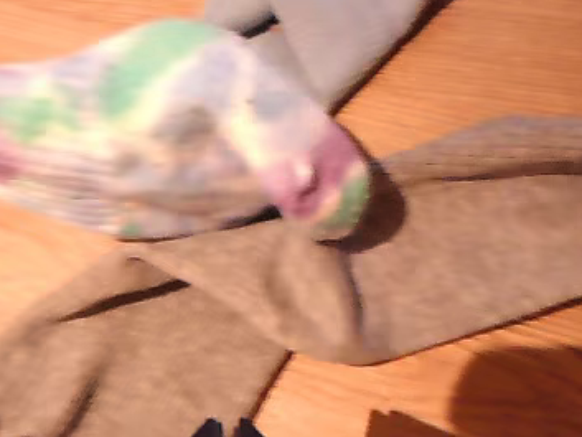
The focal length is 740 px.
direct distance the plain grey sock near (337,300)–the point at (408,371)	4 centimetres.
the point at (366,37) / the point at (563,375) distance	12 centimetres.
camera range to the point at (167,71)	18 centimetres.
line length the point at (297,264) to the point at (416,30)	10 centimetres.
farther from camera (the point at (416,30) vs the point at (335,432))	The point at (416,30).
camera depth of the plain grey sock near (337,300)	21 centimetres.
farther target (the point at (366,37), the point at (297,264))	The point at (366,37).
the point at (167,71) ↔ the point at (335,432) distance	12 centimetres.
